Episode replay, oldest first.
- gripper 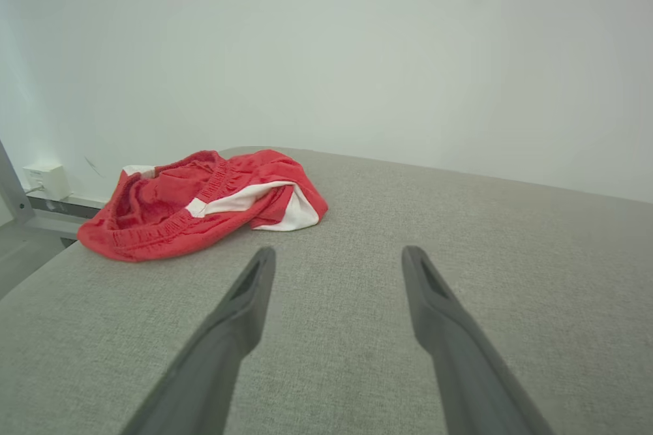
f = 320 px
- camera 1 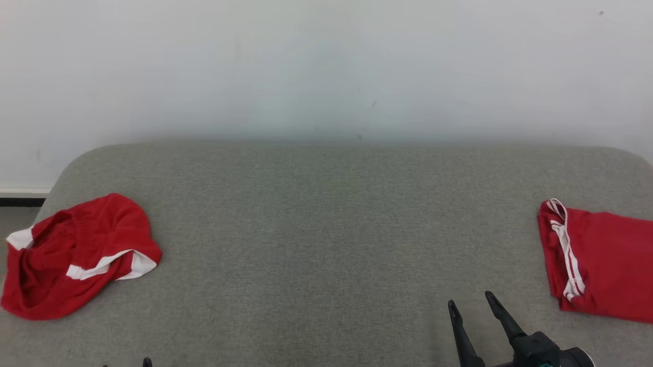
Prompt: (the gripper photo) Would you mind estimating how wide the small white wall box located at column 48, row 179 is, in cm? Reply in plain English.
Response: Looks like 10.2 centimeters.

